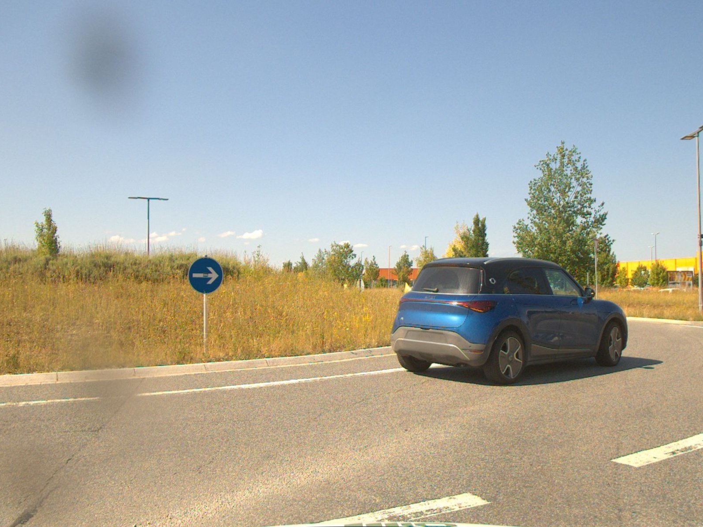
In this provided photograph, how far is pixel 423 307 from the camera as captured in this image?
9.20 metres

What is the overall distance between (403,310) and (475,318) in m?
1.05

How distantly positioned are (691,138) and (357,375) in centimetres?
2393

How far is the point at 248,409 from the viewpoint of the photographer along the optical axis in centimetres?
768

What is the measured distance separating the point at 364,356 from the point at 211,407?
4.77m

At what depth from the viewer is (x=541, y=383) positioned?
361 inches

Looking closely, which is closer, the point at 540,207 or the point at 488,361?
the point at 488,361

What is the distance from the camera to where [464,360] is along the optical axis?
348 inches

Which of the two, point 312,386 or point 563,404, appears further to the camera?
point 312,386

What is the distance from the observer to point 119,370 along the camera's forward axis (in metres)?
9.87

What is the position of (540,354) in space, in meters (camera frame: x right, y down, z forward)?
(2.58, 1.19, 9.66)

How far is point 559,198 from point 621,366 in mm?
42804

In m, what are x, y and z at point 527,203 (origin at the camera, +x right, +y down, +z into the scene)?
(13.21, -4.31, 53.21)

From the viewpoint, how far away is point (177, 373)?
33.2ft

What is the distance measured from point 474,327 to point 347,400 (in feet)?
6.37

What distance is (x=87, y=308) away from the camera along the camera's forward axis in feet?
45.7

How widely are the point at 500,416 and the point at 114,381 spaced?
16.7 feet

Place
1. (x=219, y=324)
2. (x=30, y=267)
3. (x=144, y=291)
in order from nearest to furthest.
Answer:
(x=219, y=324)
(x=144, y=291)
(x=30, y=267)

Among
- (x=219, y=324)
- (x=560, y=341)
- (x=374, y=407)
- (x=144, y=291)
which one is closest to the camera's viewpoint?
(x=374, y=407)

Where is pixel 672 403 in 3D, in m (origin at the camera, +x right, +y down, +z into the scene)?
(3.51, 1.45, 7.70)

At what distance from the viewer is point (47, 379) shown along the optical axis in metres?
9.45

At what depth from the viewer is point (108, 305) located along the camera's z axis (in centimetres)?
1455
